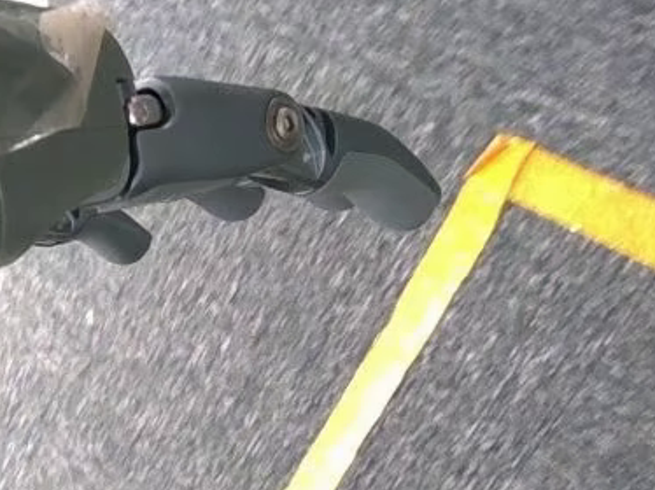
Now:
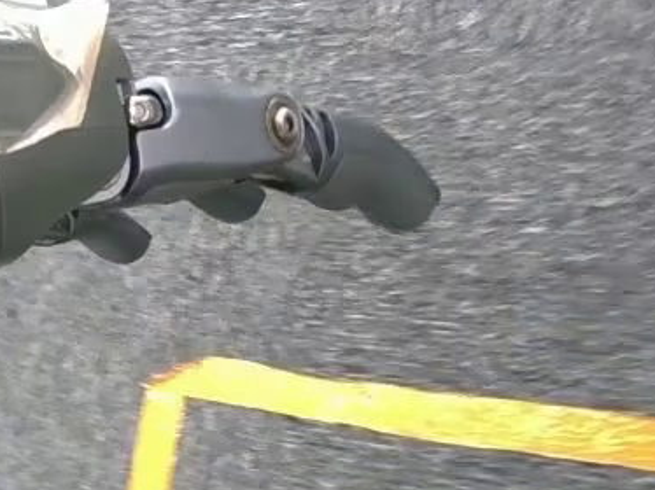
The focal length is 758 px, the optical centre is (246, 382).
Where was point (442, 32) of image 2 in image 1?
out of view
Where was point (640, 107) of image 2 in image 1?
out of view
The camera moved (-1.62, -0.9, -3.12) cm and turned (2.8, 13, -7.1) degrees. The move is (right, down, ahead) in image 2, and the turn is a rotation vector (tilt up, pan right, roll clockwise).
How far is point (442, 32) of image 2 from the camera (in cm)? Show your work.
In image 1: out of view, so can't triangulate
Depth ≈ 31.8 cm
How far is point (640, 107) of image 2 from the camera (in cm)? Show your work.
In image 1: out of view, so can't triangulate
Depth ≈ 27.9 cm
